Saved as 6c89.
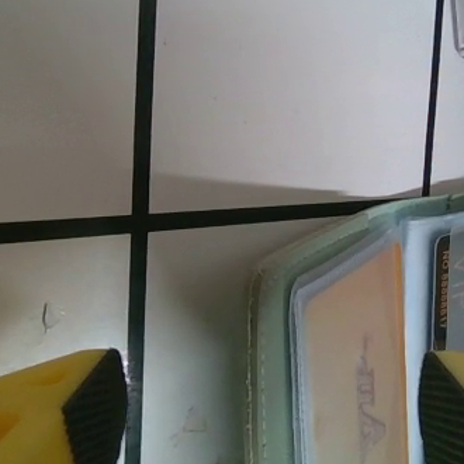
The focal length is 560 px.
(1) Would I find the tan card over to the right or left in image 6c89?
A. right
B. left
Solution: A.
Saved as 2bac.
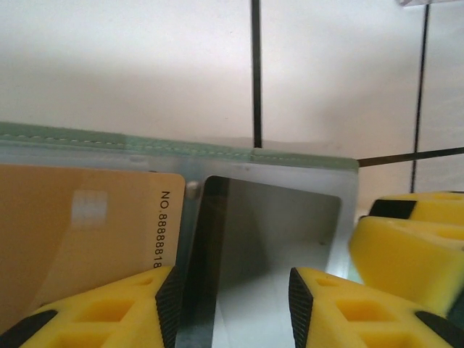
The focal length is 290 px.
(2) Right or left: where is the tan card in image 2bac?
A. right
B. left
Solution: B.
